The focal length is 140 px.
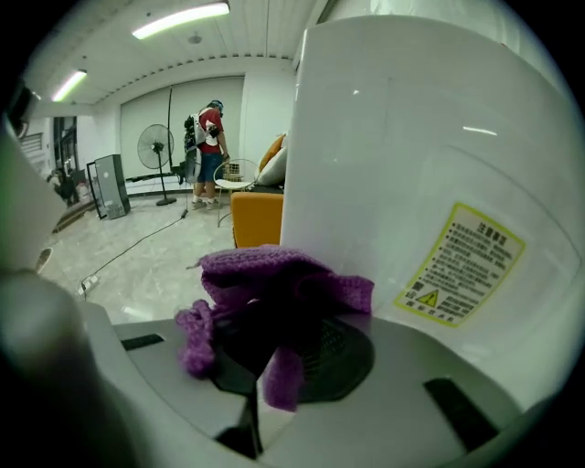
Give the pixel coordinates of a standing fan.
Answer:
[150, 151]

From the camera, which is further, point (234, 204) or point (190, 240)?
point (190, 240)

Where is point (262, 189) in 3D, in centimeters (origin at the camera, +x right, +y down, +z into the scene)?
(-36.8, -51.8, 159.6)

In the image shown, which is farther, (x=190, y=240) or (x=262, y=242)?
(x=190, y=240)

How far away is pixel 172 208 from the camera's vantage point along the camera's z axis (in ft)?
6.14

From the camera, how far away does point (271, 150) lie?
1.54m

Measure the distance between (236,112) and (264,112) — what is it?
65.8 cm

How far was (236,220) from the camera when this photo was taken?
83.5 cm

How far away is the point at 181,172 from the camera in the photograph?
2.44 m

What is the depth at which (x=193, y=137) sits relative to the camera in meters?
1.33

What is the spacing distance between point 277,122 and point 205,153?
5.504 feet

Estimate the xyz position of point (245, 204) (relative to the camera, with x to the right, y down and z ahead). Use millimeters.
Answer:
(-288, -170, 792)

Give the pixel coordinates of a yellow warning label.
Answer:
[461, 265]

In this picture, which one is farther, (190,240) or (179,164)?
(179,164)

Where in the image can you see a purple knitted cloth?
(275,275)

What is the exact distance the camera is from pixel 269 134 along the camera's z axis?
2430 millimetres

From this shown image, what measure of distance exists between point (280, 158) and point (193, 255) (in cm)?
136.6

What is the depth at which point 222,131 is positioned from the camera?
4.674ft

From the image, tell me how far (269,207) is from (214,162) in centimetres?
138.7

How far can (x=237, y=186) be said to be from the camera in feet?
4.65
